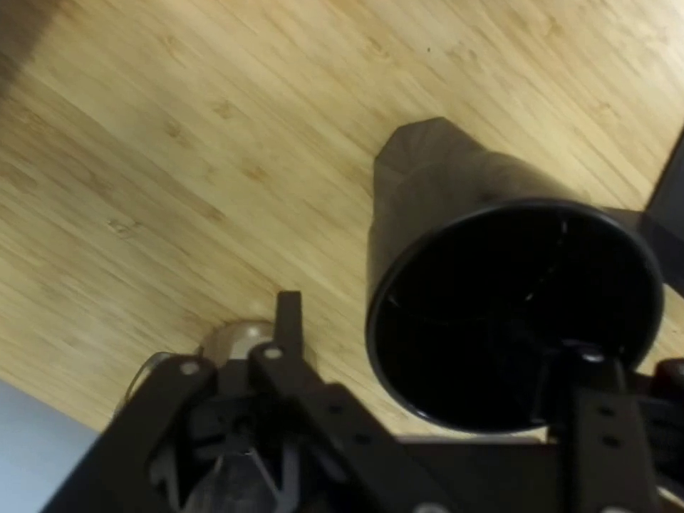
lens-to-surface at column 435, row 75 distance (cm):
24
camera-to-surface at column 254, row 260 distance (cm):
29
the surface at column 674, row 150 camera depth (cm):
25
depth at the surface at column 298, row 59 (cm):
24
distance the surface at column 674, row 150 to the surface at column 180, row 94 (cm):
23
